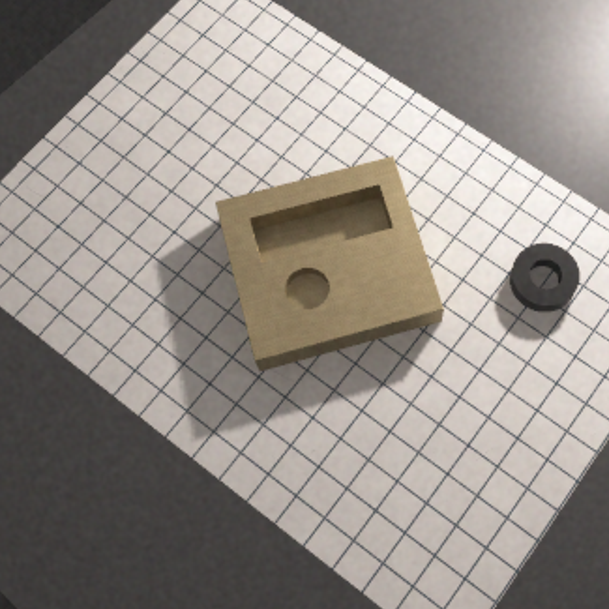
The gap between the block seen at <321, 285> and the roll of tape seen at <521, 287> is 7.7 centimetres.
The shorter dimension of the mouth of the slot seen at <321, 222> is 5.0 centimetres.
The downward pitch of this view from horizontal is 70°.
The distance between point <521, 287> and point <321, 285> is 19.7 centimetres.
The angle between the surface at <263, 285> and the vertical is 90°.
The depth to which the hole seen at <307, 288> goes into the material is 1.6 centimetres.
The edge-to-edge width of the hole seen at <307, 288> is 4.3 centimetres.
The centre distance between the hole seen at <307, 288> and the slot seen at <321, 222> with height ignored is 7.0 centimetres.
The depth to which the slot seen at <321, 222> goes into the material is 3.0 centimetres.
